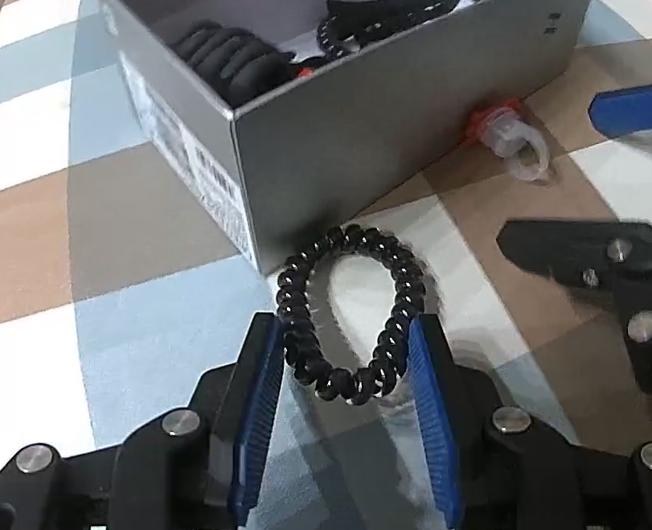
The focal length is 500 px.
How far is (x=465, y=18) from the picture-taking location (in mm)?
127

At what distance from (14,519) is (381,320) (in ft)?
0.362

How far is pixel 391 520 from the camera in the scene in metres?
0.114

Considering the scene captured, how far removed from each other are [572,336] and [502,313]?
0.97 inches

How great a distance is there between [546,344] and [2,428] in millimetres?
168

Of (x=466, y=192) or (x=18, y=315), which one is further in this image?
(x=466, y=192)

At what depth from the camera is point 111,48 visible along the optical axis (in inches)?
8.54

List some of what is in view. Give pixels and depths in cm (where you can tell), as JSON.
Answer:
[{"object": "black spiral hair tie", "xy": [350, 314]}, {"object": "open grey box", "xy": [410, 108], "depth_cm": 14.1}]

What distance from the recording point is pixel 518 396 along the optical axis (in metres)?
0.131

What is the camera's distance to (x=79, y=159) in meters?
0.177

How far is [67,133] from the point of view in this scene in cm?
18.5

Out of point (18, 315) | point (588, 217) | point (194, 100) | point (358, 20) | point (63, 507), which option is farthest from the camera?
point (358, 20)

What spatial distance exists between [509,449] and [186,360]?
0.310ft

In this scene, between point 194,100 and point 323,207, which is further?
point 323,207

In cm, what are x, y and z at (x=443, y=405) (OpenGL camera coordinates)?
(2.1, -2.5, -8.5)

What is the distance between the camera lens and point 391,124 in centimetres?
14.0

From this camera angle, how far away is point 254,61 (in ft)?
0.456

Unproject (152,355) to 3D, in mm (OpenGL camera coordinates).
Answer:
(-51, -27, -137)
